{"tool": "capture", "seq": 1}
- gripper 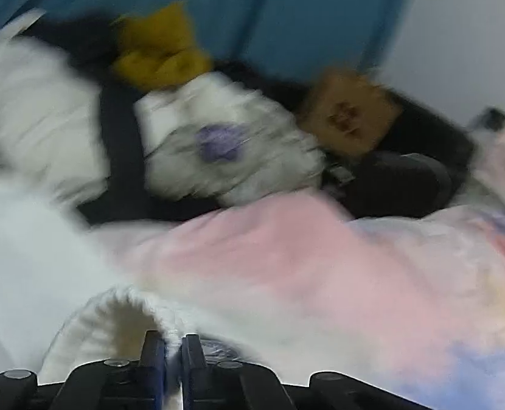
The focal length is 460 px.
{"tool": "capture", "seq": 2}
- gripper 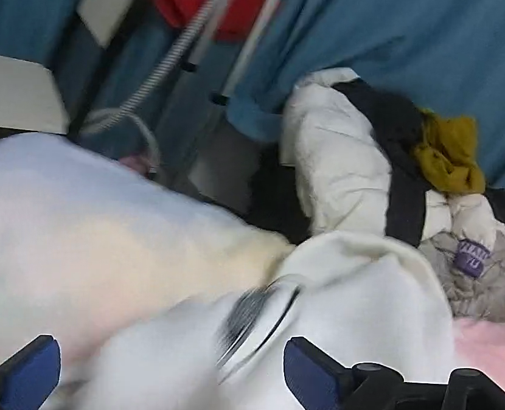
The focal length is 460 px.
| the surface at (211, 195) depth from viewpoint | 1.53 metres |
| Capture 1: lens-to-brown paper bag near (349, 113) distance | 1.63 metres |
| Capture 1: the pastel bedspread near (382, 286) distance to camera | 0.55 metres |
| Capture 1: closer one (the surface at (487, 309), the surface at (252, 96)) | the surface at (487, 309) |
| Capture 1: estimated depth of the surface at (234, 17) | 1.48 metres |
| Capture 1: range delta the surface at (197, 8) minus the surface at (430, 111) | -0.27 metres |
